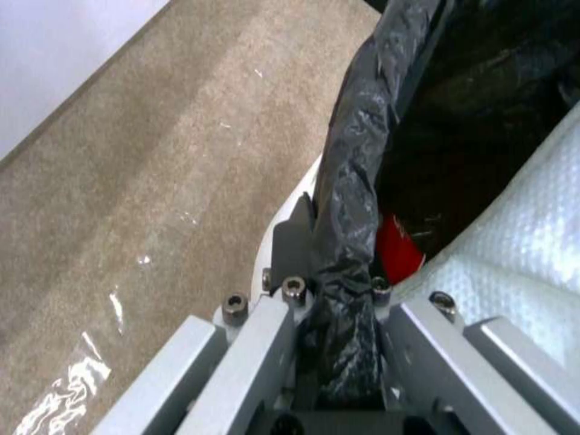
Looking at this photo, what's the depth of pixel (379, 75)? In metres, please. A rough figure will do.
About 0.12 m

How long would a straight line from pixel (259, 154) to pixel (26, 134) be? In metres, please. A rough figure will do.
About 0.34 m

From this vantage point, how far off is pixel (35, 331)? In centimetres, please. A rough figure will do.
About 35 cm

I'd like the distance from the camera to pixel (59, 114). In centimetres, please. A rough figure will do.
About 45 cm

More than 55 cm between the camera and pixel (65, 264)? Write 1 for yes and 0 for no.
0

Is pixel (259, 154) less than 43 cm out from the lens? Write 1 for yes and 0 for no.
0

